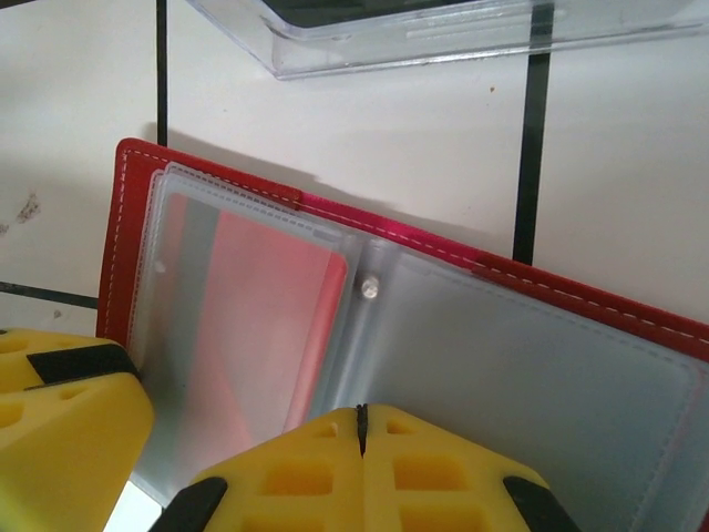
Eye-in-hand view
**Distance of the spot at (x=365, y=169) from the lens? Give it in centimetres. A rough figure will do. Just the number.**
10

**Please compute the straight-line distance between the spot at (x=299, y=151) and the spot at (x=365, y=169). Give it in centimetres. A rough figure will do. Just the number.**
2

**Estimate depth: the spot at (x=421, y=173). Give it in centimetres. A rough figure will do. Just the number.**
10

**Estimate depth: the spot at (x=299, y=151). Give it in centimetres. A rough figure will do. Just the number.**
11

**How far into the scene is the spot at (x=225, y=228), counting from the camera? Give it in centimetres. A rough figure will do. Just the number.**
11

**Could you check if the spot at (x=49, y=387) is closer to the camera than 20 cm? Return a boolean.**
true

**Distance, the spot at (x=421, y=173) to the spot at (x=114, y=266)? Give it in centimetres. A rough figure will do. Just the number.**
9

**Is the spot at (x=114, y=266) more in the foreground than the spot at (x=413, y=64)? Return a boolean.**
false

